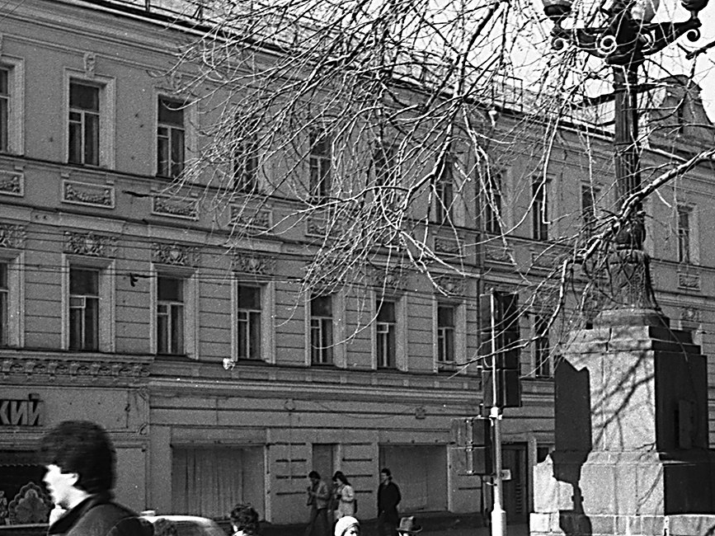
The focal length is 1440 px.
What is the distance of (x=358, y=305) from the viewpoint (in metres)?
35.8

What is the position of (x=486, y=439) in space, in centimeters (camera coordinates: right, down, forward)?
(137, 182, 1515)

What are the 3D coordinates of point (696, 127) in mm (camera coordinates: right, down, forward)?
(3026, -1255, 12805)

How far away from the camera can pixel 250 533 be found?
472 inches

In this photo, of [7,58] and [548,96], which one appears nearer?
[548,96]

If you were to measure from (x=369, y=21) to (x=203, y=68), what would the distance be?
72.4 inches

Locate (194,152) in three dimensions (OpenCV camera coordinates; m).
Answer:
(-1.52, -1.08, 13.57)

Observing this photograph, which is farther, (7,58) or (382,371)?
(382,371)

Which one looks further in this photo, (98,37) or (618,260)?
(98,37)

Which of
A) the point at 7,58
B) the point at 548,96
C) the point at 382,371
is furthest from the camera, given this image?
the point at 382,371

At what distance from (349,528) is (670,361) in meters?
3.44

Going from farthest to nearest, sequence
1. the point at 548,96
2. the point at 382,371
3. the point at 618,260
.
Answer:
1. the point at 382,371
2. the point at 618,260
3. the point at 548,96

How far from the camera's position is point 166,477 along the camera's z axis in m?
30.9

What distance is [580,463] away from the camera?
45.3 ft

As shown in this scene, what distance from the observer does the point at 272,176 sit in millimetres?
12727

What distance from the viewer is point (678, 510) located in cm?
1305

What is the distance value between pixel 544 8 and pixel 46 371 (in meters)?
20.2

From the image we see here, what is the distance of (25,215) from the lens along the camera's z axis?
29.5 meters

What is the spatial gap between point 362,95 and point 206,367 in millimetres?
21632

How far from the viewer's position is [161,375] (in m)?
31.2

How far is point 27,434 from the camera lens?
28643 mm

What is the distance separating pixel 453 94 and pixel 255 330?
22.7 meters

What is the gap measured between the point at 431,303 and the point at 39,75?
41.6ft
